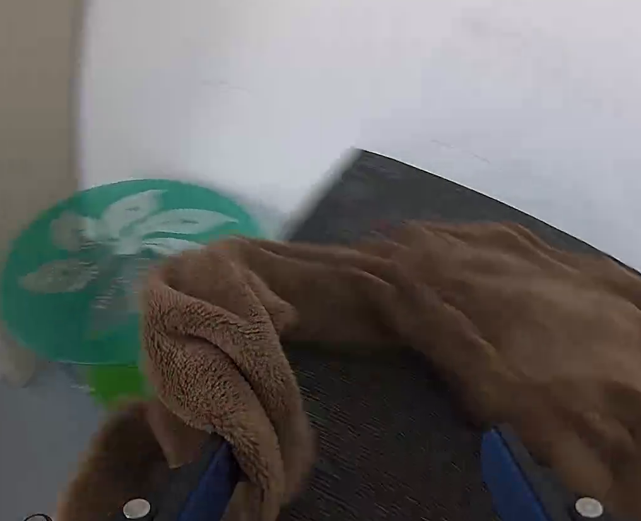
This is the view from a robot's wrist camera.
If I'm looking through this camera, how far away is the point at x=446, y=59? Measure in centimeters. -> 57.0 cm
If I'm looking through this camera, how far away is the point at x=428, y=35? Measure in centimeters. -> 55.6 cm
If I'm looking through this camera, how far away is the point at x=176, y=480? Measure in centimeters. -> 7.7 cm
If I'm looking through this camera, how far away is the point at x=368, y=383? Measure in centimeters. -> 24.9 cm
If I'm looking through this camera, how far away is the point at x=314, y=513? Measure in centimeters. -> 16.9 cm
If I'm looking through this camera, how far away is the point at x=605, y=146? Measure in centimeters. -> 54.8 cm
